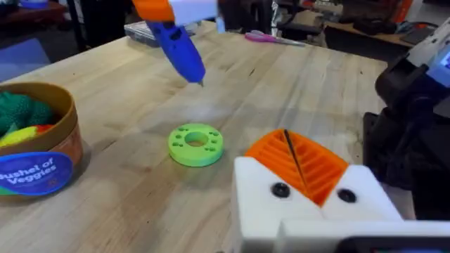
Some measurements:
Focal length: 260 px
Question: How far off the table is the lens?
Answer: 28 centimeters

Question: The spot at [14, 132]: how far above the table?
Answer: 10 centimeters

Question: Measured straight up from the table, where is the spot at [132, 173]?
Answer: 0 centimeters

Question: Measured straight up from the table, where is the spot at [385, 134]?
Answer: 5 centimeters

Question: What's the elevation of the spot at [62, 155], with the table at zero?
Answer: 6 centimeters

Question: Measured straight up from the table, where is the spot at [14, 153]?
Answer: 9 centimeters

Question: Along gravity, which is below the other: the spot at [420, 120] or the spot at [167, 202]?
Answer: The spot at [167, 202]

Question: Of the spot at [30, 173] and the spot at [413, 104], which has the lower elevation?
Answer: The spot at [30, 173]

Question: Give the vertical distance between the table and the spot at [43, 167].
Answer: 6 centimeters

